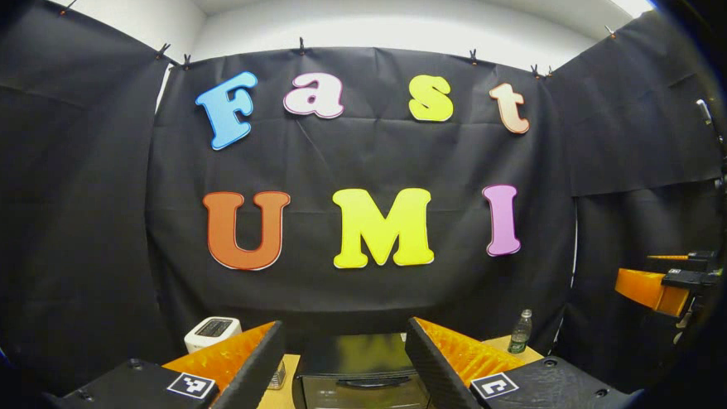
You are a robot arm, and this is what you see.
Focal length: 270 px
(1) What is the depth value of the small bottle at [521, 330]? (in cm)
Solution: 52.1cm.
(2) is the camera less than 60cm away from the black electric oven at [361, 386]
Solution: Yes.
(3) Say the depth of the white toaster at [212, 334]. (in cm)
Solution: 51.0cm.
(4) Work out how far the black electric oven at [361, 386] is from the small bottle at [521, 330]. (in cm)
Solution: 45.2cm.
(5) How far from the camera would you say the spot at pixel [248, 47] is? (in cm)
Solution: 87.9cm.
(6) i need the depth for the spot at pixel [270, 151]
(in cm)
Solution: 80.1cm.
